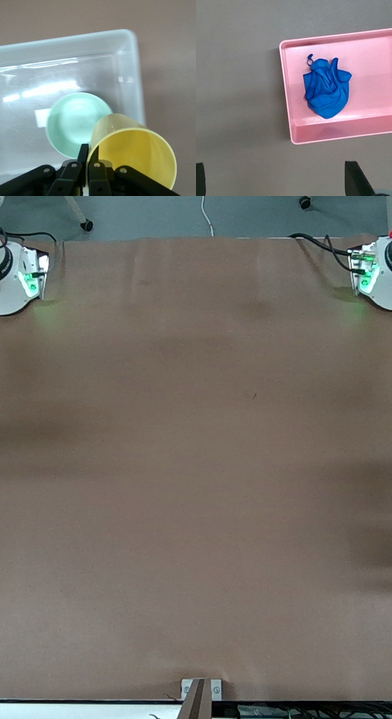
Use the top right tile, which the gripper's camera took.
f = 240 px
- the wad near (327,88) horizontal side vs hand: right
- tool tip to the wad near (327,88) along axis: 17.2 inches
